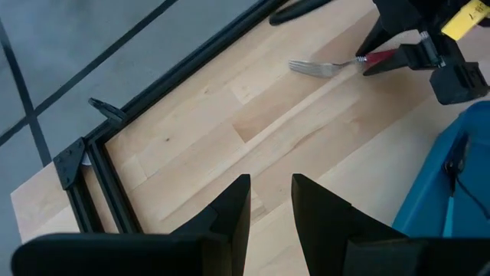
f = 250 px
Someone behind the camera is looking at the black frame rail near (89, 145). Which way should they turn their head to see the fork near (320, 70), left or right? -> Right
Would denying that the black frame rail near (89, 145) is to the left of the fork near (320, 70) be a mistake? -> Yes
